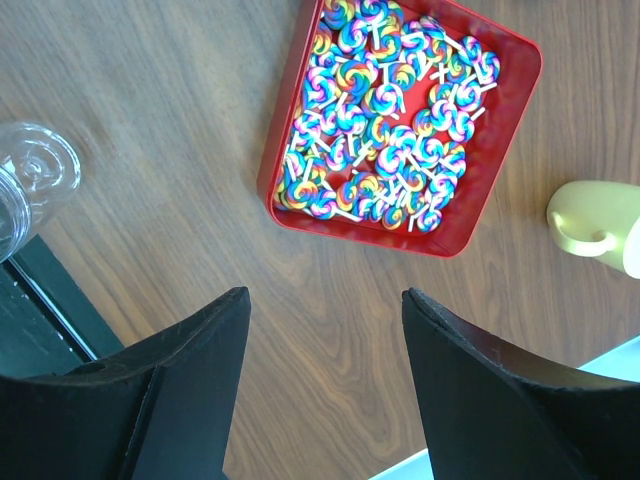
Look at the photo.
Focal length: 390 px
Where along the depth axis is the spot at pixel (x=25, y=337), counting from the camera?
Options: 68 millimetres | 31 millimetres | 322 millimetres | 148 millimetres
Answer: 322 millimetres
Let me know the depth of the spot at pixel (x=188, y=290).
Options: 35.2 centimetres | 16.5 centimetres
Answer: 35.2 centimetres
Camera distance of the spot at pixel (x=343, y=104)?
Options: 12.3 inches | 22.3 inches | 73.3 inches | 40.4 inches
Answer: 12.3 inches
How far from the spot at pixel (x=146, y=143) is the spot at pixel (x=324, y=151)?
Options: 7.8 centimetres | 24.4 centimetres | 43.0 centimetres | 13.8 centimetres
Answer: 13.8 centimetres
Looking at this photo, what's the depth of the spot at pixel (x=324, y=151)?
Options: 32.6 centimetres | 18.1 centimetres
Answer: 32.6 centimetres
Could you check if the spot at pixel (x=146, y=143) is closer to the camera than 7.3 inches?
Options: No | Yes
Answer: No
